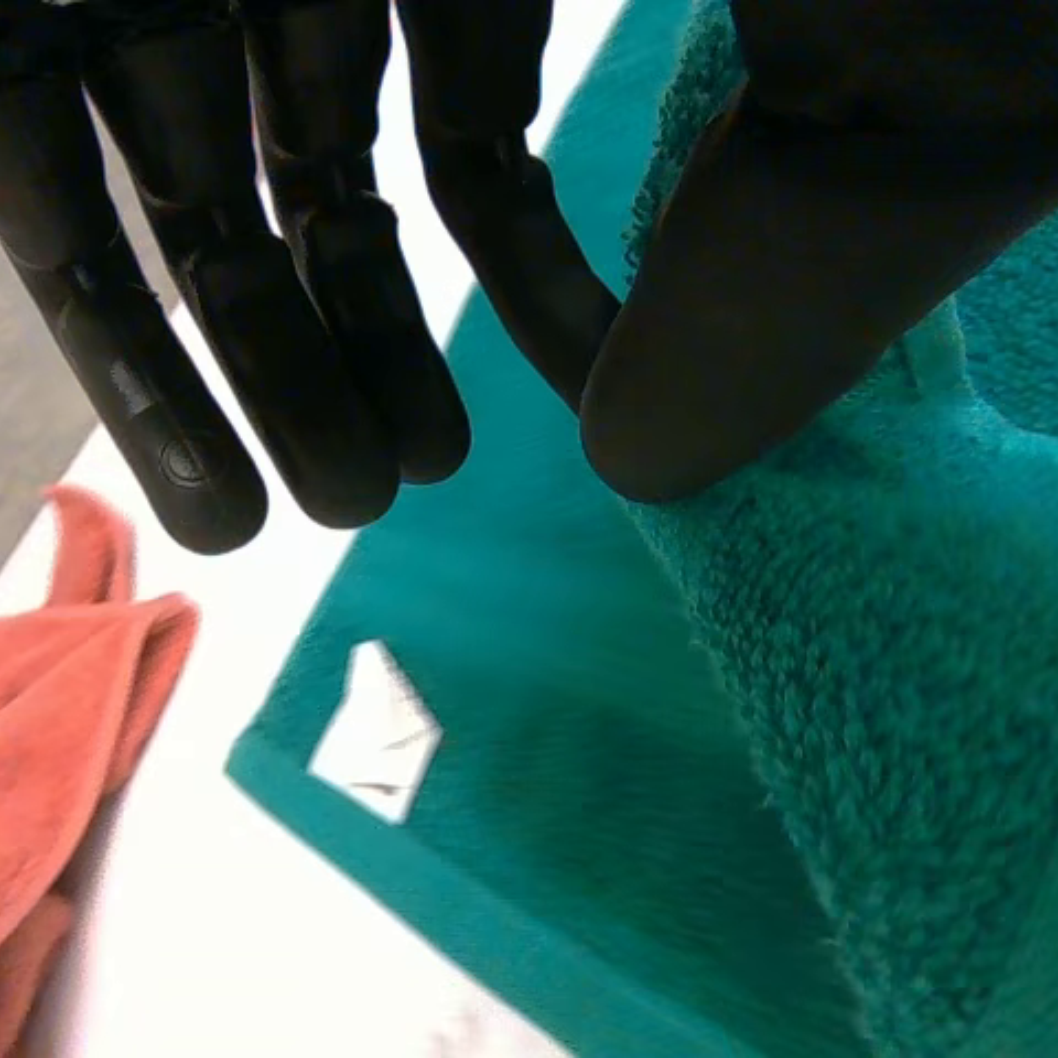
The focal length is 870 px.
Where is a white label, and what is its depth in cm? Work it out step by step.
Location: (380, 730)
Edges: (351, 796), (404, 675)
Size in the image = √((404 - 351)² + (796 - 675)²) = 132 px
Real size ≈ 3.9 cm
Depth = focal length × real size / size in the image = 870 × 3.9 / 132 = 25.7 cm
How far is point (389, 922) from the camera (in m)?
0.22
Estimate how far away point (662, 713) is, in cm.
20.0
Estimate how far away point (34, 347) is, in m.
0.64
